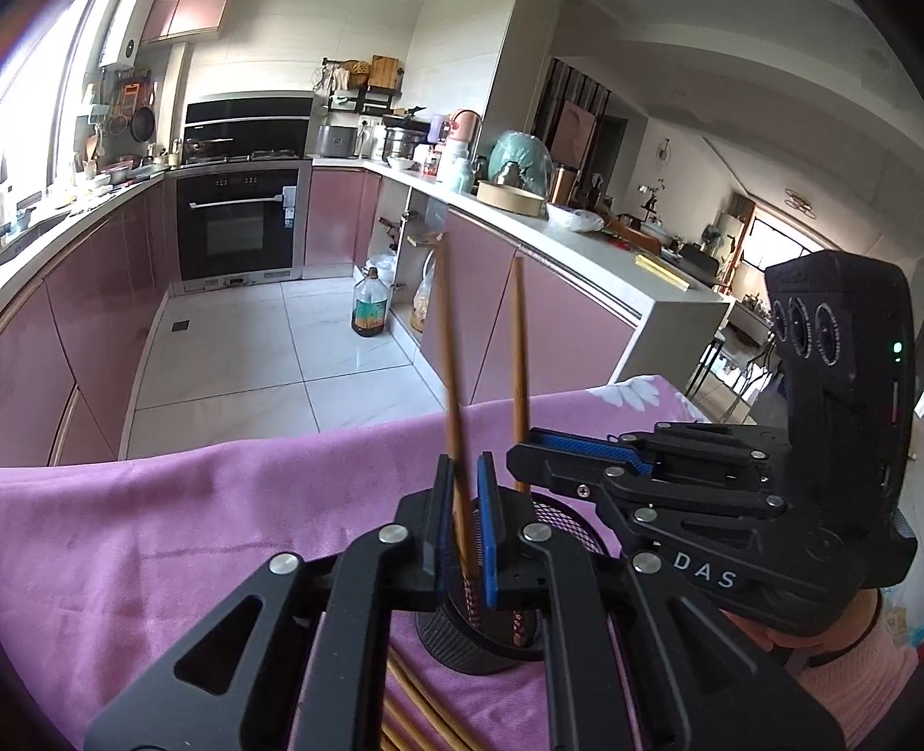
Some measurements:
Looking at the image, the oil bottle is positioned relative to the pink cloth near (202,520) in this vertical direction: up.
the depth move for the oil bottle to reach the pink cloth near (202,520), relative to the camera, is closer
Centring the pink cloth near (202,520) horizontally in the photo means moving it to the right.
